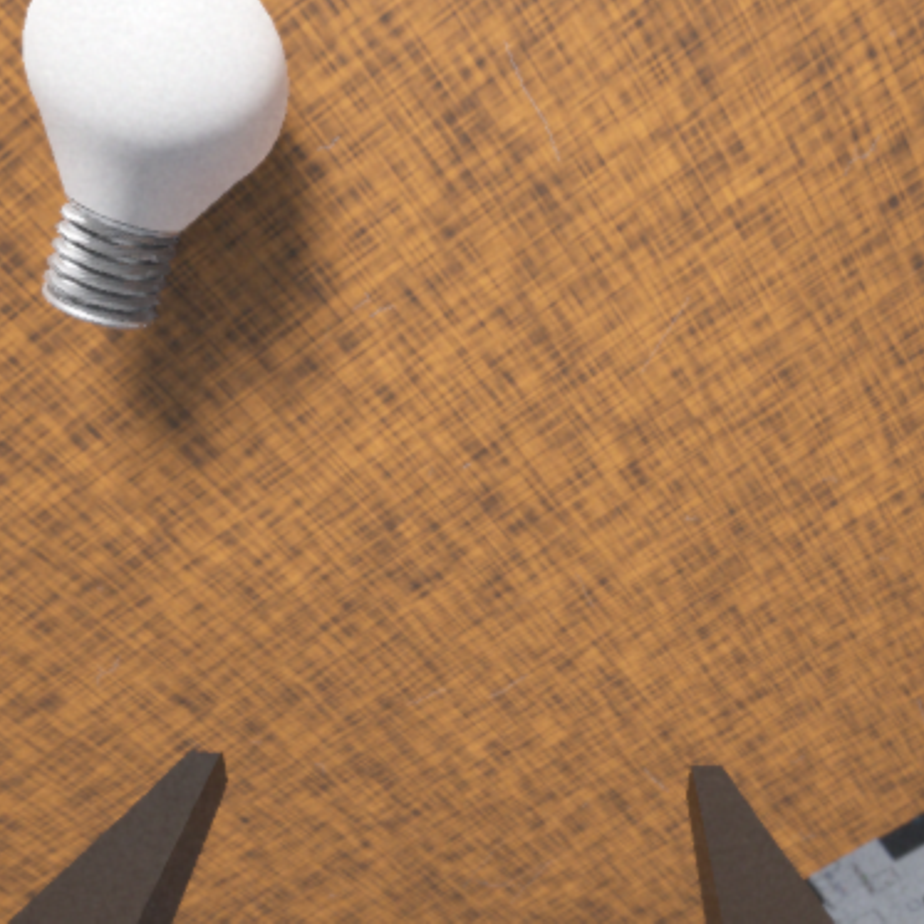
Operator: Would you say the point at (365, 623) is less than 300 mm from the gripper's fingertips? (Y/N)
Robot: Y
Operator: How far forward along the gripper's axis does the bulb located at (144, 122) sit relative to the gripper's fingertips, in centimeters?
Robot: 9.6
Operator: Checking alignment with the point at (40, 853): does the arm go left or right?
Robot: left
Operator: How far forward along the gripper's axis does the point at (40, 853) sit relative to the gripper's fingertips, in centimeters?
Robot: 13.4
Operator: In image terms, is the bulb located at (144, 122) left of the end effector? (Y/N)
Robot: Y
